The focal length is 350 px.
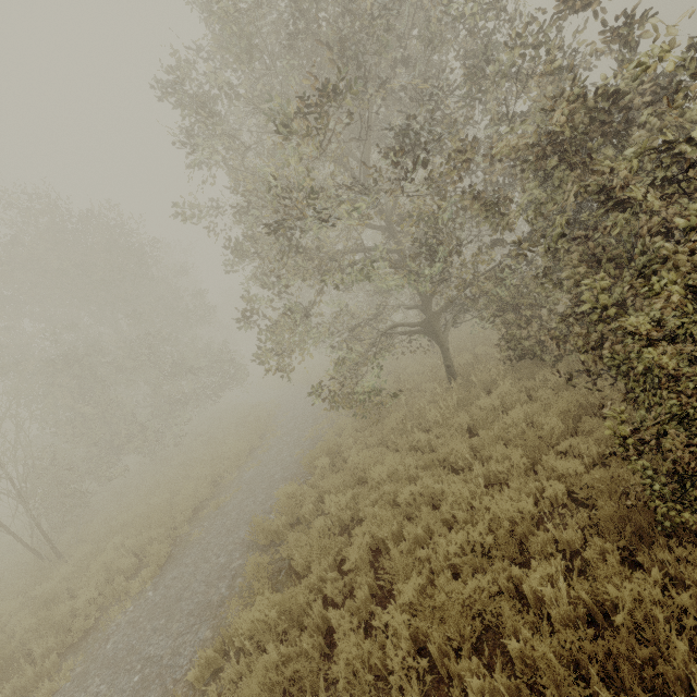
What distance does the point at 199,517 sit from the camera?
33.3 feet

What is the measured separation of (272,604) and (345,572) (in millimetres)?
1234

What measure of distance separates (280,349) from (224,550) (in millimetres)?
5335

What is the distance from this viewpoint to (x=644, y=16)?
4.25 metres

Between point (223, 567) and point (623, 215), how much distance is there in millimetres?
8976

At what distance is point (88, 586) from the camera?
842 centimetres

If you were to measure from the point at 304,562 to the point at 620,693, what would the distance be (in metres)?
4.35

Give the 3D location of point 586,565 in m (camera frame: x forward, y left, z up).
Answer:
(4.19, -2.86, -2.61)

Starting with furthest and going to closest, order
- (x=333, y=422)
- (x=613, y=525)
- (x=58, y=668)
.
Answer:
(x=333, y=422) > (x=58, y=668) > (x=613, y=525)

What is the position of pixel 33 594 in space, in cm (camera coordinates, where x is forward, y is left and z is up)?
(875, 792, -617)

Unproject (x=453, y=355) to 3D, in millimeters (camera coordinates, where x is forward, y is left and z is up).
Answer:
(12539, -3781, -255)

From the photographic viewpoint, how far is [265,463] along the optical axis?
1218 cm

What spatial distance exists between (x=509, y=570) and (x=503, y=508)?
75cm

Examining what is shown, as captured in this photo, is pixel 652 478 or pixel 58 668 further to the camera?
pixel 58 668

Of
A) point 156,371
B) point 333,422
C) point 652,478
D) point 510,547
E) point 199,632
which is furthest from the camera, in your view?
point 156,371

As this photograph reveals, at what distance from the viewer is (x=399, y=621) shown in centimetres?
409

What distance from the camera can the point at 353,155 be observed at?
9391 mm

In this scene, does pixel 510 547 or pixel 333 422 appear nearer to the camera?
pixel 510 547

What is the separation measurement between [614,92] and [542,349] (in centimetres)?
599

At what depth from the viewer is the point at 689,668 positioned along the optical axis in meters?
2.86

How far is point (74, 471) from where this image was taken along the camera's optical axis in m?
14.2

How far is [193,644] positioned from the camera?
5.64 meters

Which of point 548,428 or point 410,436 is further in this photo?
point 410,436
